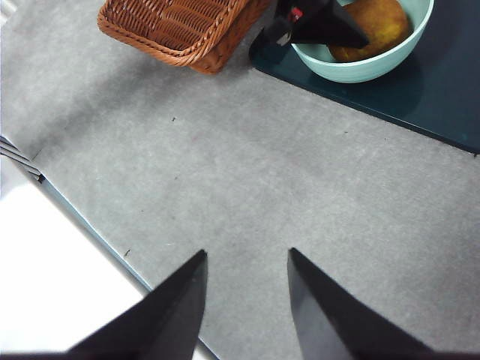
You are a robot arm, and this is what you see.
[request] Suppose the planner flips the frame vertically. Which side, left or right, holds the brown oval fruit at [382, 19]?
A) right
B) left
[reply] A
[request] Which image direction, right or left, takes a centred tool away from the brown oval fruit at [382, 19]?
A) right
B) left
[reply] B
